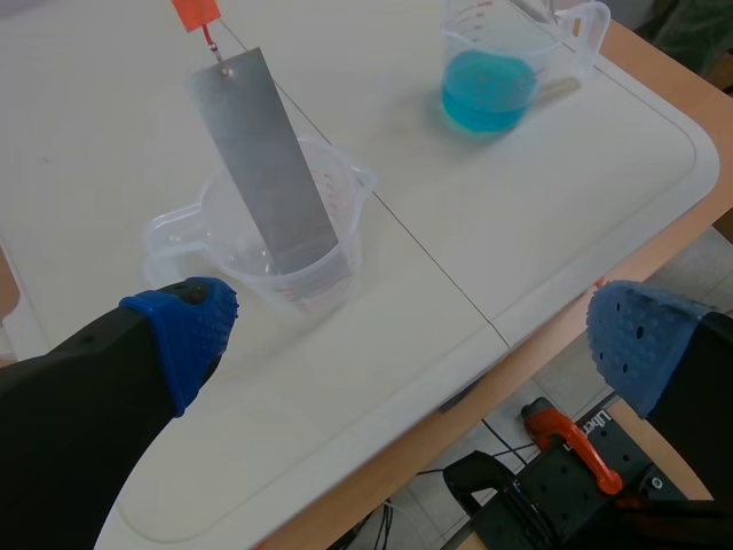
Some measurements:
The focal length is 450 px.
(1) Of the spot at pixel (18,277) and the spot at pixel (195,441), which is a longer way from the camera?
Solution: the spot at pixel (18,277)
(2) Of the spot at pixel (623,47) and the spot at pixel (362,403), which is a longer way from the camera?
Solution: the spot at pixel (623,47)
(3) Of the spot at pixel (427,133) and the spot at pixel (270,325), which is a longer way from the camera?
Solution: the spot at pixel (427,133)
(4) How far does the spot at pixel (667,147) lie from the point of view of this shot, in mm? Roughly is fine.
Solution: 374 mm
